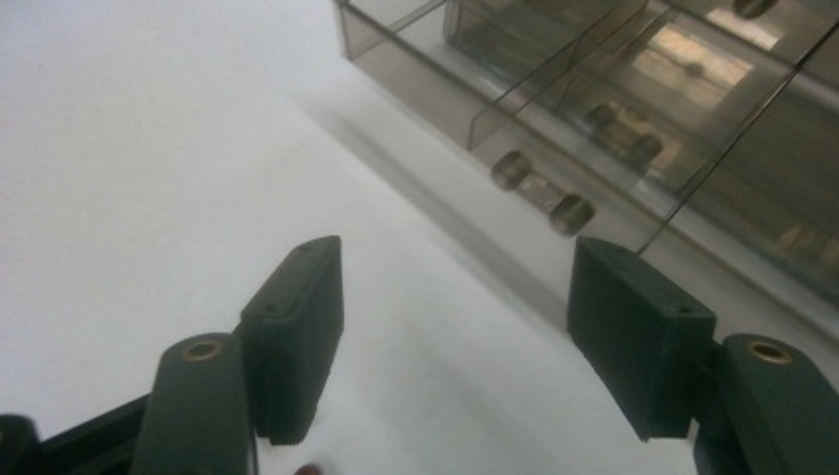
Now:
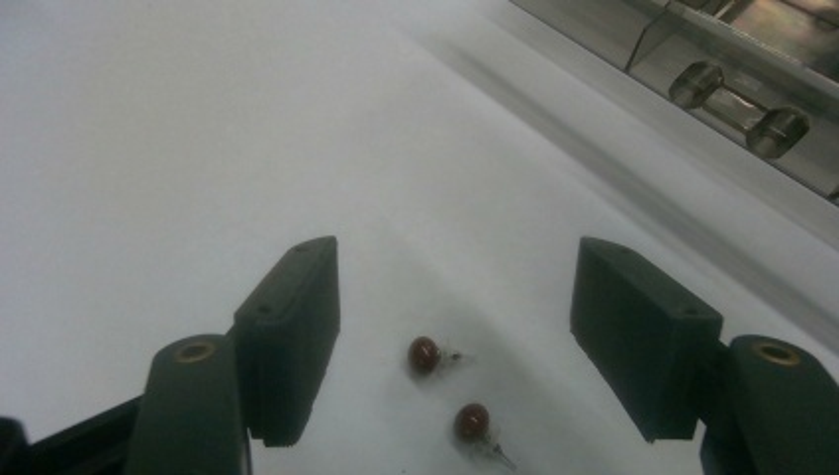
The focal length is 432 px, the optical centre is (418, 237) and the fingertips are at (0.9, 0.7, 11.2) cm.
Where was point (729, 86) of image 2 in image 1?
[537, 173]
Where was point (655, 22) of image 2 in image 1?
[481, 116]
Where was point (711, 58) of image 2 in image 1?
[525, 149]
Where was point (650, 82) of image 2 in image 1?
[487, 161]
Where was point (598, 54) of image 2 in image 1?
[449, 135]
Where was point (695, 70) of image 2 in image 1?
[510, 159]
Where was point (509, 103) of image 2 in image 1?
[383, 171]
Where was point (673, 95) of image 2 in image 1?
[494, 178]
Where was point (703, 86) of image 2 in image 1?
[514, 173]
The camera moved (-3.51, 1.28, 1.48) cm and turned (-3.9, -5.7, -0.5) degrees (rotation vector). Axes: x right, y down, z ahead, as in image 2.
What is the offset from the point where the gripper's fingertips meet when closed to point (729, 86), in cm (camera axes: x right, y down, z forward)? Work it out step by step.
In image 1: (537, 173)
Lens distortion: small
Corrected for the turn = (537, 173) rotated by (3.9, 5.7, 0.5) degrees = (587, 141)
Parallax in x = 587 − 729 = -142 px
Pixels from centre = 587 − 418 = 169 px
Depth = (focal length × move right − pixels from centre × move ahead) ÷ parallax = (432 × (-3.51) − 169 × 1.48) ÷ (-142) = (-1516.32 − 250.12) ÷ (-142) = -1766.44 ÷ (-142) = 12.4 cm
Right of the camera = (x − centre x) × depth ÷ focal length = (729 − 418) × 12.4 ÷ 432 = 8.9 cm
Down from the camera = (y − centre y) × depth ÷ focal length = (86 − 237) × 12.4 ÷ 432 = -4.3 cm
From the fingertips = (right, down, depth) − fingertips = (8.9, -4.3, 12.4) − (0.9, 0.7, 11.2) = (8.0, -5.0, 1.2) cm
Between the fingers? no
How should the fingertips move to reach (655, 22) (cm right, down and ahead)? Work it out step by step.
In image 1: (481, 116)
Lens distortion: small
Corrected for the turn = (481, 116) rotated by (3.9, 5.7, 0.5) degrees = (529, 82)
Parallax in x = 529 − 655 = -126 px
Pixels from centre = 529 − 418 = 111 px
Depth = (focal length × move right − pixels from centre × move ahead) ÷ parallax = (432 × (-3.51) − 111 × 1.48) ÷ (-126) = (-1516.32 − 164.28) ÷ (-126) = -1680.6 ÷ (-126) = 13.3 cm
Right of the camera = (x − centre x) × depth ÷ focal length = (655 − 418) × 13.3 ÷ 432 = 7.3 cm
Down from the camera = (y − centre y) × depth ÷ focal length = (22 − 237) × 13.3 ÷ 432 = -6.6 cm
From the fingertips = (right, down, depth) − fingertips = (7.3, -6.6, 13.3) − (0.9, 0.7, 11.2) = (6.4, -7.3, 2.1) cm
Between the fingers? no
